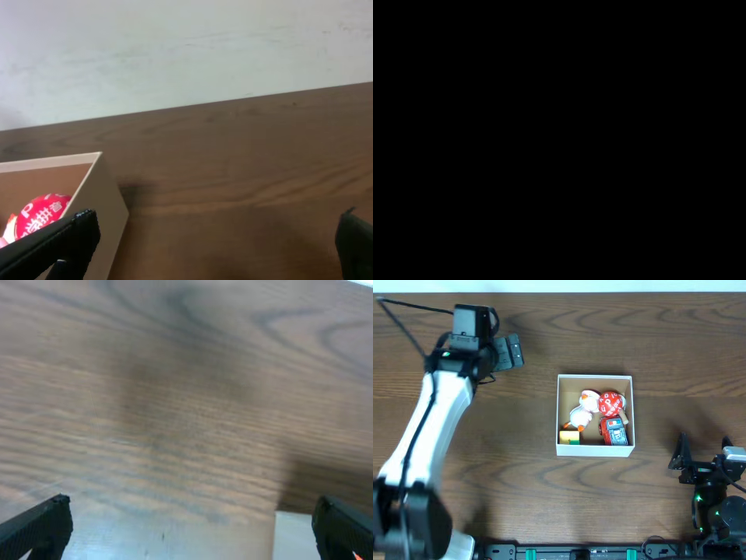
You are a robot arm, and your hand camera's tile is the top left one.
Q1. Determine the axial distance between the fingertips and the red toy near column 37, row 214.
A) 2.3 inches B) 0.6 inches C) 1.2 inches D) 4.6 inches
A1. D

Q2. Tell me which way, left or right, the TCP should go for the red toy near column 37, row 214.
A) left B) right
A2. A

